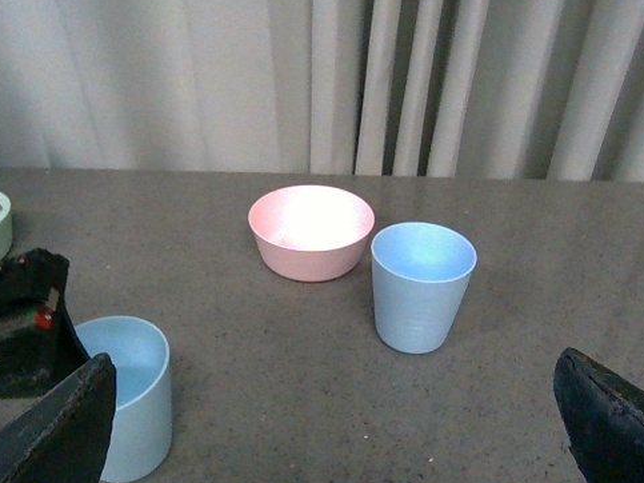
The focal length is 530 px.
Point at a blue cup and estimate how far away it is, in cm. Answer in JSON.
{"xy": [424, 260], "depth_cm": 43.5}
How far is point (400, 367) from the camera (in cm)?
40.8
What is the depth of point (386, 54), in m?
0.582
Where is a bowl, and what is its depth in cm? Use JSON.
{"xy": [311, 230], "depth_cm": 55.9}
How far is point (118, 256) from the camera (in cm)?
53.9
